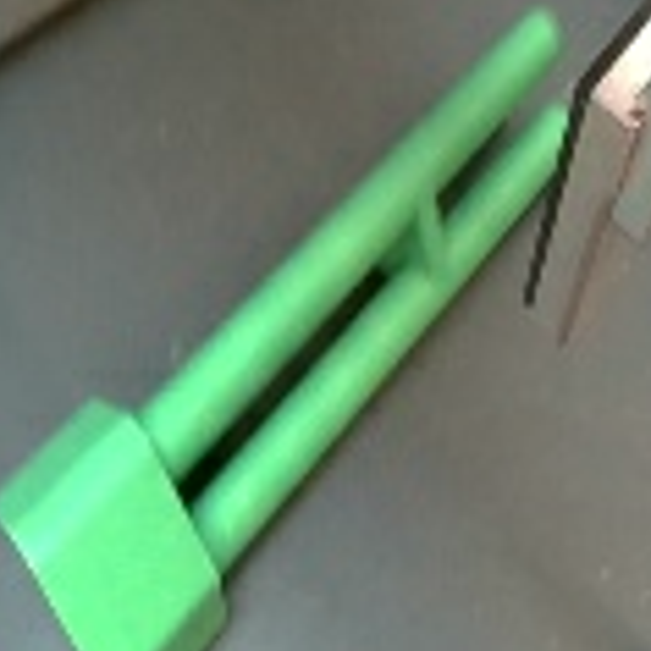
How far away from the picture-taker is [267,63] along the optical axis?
9.46 inches

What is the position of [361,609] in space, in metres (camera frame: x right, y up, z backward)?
(0.007, -0.043, -0.179)

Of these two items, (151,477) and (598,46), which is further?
(598,46)

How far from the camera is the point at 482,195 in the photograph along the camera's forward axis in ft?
0.674

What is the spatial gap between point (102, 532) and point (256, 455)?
37mm

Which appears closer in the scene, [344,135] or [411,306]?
[411,306]

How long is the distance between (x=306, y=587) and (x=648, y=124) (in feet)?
0.341

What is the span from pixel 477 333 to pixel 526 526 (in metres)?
0.037

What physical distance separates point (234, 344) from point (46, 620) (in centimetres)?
5.8

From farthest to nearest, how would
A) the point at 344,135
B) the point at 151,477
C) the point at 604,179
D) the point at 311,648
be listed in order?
the point at 344,135 → the point at 311,648 → the point at 151,477 → the point at 604,179

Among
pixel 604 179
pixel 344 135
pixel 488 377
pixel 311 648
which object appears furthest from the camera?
pixel 344 135

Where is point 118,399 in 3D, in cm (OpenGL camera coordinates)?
(-4.7, -1.3, -19.7)

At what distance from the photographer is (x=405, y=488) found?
189 millimetres

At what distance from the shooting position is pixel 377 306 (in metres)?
0.192

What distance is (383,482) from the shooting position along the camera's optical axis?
0.190m

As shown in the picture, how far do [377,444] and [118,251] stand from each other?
0.245ft

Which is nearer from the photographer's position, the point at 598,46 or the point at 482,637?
the point at 482,637

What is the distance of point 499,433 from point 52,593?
9.9cm

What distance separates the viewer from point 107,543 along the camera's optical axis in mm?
148

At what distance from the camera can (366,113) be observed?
0.763 ft

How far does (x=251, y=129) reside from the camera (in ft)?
0.756

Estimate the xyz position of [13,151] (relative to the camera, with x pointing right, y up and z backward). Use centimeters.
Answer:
(-8.3, 3.5, -22.7)

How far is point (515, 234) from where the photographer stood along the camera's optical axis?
0.709 feet
